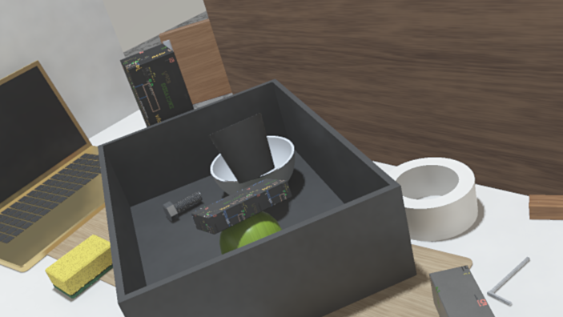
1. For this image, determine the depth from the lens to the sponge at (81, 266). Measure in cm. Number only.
76.2
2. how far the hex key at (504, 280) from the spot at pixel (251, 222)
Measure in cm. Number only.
27.4
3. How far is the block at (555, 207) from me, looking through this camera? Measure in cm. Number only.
66.5
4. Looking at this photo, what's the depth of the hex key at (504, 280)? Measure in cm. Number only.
60.9
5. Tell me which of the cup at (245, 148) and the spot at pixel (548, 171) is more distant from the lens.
spot at pixel (548, 171)
